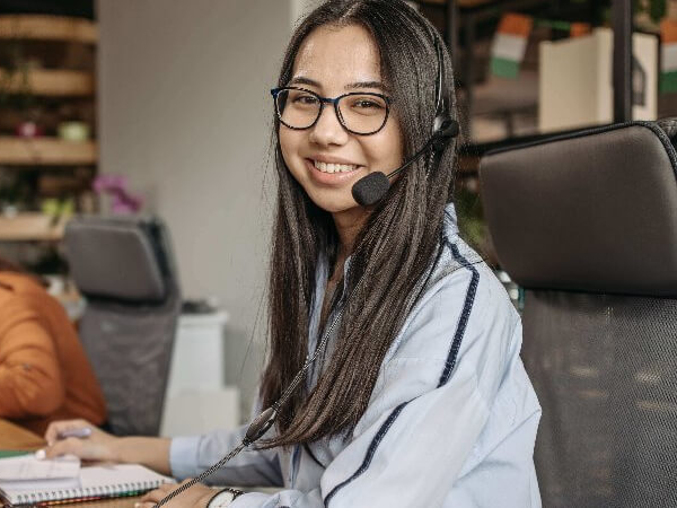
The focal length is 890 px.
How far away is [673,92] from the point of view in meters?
2.17

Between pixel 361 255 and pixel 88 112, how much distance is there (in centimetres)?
406

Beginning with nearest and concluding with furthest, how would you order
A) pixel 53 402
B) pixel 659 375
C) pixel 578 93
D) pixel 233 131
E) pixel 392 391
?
pixel 392 391 → pixel 659 375 → pixel 53 402 → pixel 578 93 → pixel 233 131

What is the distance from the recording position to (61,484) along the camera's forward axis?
47.5 inches

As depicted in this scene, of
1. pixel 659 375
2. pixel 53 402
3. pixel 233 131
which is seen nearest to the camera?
pixel 659 375

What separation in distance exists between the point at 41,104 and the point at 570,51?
3078mm

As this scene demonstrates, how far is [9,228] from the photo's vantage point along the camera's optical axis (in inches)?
168

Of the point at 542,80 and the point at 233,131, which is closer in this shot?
the point at 542,80

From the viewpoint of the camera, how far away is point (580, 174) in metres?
1.03

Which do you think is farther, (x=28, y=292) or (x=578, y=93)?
(x=578, y=93)

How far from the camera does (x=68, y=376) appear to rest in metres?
1.96

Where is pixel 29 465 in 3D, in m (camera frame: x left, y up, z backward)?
(0.45, -0.31, -1.27)

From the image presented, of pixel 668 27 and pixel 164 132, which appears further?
pixel 164 132

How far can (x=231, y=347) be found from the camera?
3.49 meters

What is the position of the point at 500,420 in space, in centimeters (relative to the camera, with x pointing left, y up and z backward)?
(-16, -17, -92)

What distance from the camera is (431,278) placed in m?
0.95

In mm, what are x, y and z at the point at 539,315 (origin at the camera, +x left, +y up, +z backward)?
(-265, -81, -1194)

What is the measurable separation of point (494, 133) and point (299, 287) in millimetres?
8955

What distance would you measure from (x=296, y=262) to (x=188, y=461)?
1.35ft

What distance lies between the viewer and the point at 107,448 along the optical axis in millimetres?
1345

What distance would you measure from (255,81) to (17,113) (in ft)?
5.93

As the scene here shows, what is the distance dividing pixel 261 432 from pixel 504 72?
2.05 metres

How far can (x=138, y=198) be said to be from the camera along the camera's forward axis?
4065 millimetres
